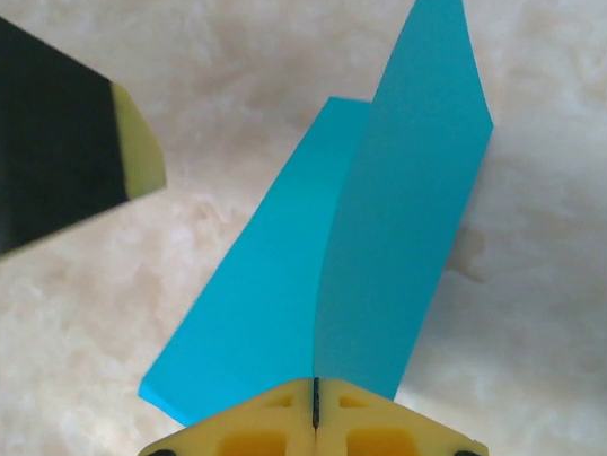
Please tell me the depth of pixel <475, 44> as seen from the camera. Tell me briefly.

Pixel <475, 44> sits 25.0 cm from the camera.

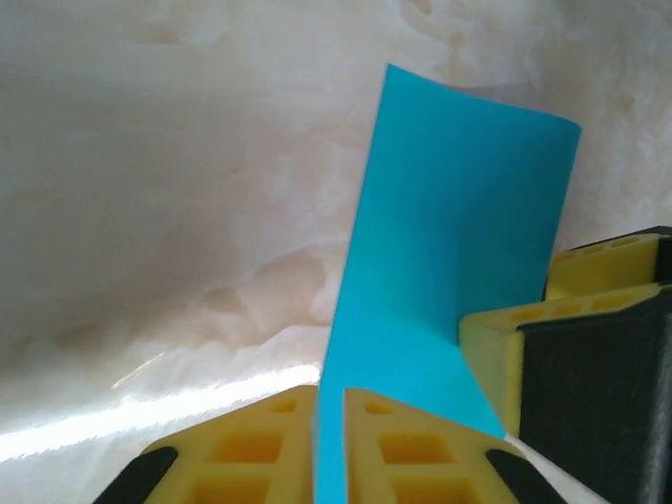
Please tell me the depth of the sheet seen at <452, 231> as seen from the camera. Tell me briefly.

The sheet seen at <452, 231> sits 15.7 cm from the camera.

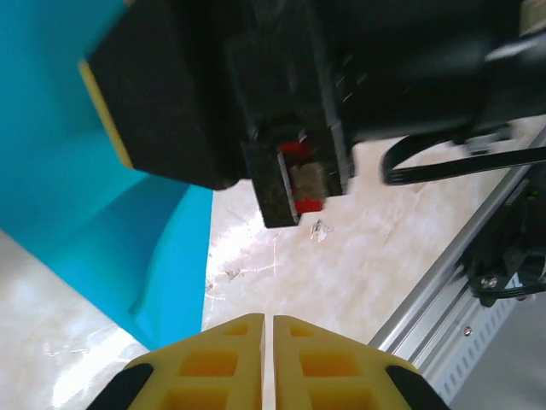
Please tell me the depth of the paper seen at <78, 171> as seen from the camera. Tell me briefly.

The paper seen at <78, 171> sits 14.2 cm from the camera.

